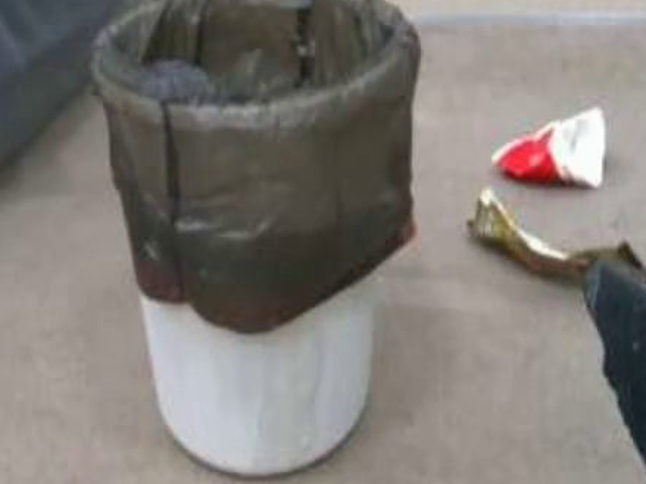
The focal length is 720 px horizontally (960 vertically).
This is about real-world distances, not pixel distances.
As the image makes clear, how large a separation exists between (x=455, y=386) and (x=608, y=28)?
0.955 meters

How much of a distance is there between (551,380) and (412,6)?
0.980 metres

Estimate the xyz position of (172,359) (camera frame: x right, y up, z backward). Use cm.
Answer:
(-12.2, -7.2, -56.9)

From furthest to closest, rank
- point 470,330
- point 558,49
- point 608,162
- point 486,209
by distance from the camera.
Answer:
point 558,49 > point 608,162 > point 486,209 > point 470,330

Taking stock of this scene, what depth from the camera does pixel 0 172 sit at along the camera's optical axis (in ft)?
3.381

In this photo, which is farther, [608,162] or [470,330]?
[608,162]

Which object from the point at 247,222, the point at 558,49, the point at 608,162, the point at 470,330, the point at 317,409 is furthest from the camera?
the point at 558,49

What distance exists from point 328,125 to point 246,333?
12.4cm

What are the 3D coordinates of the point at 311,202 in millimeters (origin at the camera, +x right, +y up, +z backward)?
(-10, 19, -485)

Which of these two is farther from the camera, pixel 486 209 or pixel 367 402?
pixel 486 209

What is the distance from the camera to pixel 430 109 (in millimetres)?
1174

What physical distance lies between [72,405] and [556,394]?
0.443 metres

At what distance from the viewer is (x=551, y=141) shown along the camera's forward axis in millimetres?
980

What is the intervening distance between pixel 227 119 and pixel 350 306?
168 mm

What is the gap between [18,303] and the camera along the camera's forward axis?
2.550 feet

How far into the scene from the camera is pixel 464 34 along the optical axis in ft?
4.740

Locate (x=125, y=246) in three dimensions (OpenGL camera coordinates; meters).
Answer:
(-0.247, -0.004, -0.874)

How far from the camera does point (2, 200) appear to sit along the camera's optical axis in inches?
37.98

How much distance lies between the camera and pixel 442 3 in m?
1.551

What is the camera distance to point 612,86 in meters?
1.235

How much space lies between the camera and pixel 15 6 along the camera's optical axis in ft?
3.261

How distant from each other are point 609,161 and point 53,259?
2.418ft

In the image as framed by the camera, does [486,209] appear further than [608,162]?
No
